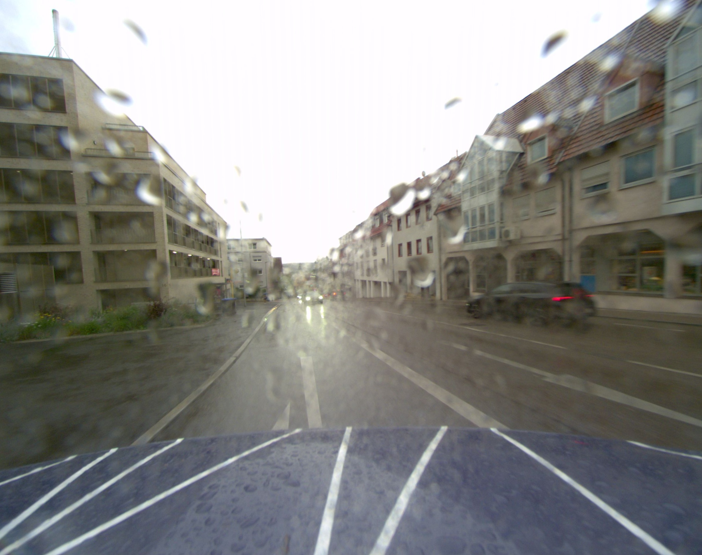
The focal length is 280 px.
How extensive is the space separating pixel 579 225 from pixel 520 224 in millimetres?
3132

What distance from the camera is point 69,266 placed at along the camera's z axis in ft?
67.5

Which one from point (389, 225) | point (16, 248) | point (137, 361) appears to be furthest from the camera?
point (389, 225)

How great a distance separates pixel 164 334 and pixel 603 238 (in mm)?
19744

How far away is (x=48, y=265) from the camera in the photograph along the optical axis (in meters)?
20.2

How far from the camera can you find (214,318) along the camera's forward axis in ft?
49.1

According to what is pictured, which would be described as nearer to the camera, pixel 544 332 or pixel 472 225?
pixel 544 332

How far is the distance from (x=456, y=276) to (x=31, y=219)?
31999mm

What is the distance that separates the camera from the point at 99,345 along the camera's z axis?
31.4ft

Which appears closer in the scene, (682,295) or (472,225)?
(682,295)

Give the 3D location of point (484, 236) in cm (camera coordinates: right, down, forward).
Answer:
(817, -252, 1732)

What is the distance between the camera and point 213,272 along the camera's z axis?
3669 cm

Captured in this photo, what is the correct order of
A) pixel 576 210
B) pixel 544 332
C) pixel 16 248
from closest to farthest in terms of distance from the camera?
pixel 544 332
pixel 576 210
pixel 16 248

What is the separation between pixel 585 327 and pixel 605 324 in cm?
51

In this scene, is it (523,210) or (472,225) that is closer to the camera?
(523,210)

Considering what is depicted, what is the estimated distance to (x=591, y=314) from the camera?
24.0ft

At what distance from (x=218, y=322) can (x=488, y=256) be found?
18607mm

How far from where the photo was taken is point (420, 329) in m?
9.68

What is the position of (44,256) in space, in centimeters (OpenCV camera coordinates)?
(-2196, -150, 2014)

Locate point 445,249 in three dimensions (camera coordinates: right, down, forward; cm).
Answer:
(735, -219, 2211)

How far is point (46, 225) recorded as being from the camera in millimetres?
20182

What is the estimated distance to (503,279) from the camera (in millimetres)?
21255

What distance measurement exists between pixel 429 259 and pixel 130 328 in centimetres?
2077
